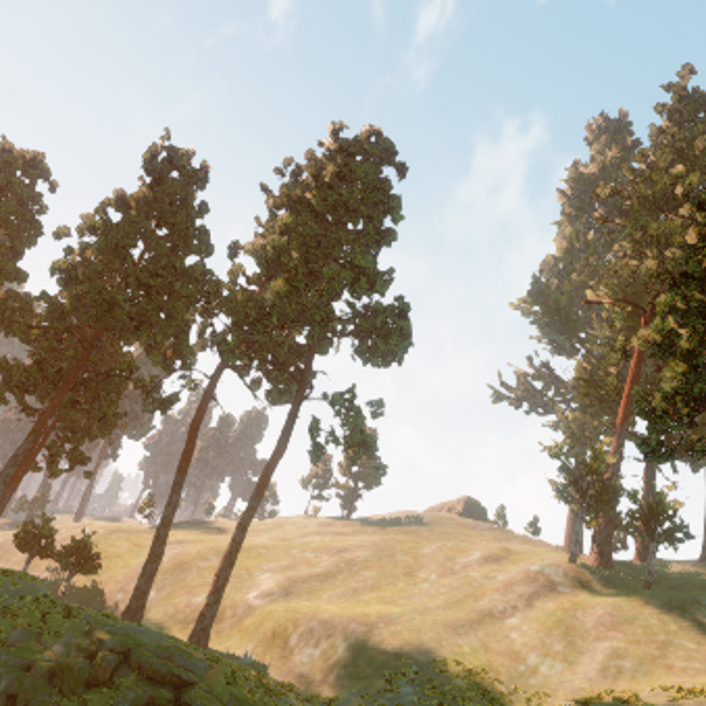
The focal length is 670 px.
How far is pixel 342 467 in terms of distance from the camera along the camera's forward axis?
7607cm

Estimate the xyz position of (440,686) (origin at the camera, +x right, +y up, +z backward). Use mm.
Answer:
(4195, -16518, -33809)

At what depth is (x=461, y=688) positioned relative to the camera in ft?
111

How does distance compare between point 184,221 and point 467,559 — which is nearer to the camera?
point 184,221

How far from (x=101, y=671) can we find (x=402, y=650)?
17.1m

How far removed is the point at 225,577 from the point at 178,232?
74.1 feet

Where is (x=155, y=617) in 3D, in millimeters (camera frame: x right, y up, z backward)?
(-13312, -17610, -43882)

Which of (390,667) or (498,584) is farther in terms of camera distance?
(498,584)

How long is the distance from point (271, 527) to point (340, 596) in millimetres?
25321

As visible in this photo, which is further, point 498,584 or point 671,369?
point 498,584

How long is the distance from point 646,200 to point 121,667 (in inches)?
2336

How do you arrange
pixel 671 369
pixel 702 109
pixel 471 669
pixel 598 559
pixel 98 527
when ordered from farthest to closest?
pixel 702 109 → pixel 98 527 → pixel 598 559 → pixel 471 669 → pixel 671 369

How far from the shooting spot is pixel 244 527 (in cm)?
3994

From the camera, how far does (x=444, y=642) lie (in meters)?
38.6

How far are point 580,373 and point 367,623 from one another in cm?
3619

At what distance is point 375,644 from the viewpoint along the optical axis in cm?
3854

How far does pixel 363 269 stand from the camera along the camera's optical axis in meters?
40.9

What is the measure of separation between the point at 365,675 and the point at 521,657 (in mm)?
8790

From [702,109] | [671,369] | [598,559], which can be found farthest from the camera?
[702,109]

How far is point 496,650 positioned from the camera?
1519 inches

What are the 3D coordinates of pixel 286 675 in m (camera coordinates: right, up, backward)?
(-3.82, -17.84, -37.04)

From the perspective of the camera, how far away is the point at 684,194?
30.1 metres

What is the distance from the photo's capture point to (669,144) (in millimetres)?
63361
